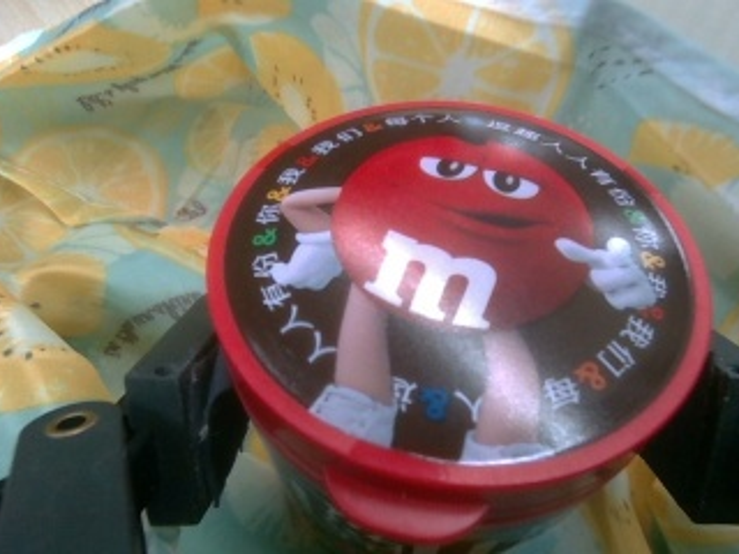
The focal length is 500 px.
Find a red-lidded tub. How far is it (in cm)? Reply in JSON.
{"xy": [460, 298], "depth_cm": 6.3}
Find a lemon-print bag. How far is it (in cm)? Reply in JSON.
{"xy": [79, 144], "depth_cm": 16.7}
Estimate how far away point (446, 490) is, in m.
0.05
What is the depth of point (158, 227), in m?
0.15
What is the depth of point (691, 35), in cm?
15.6
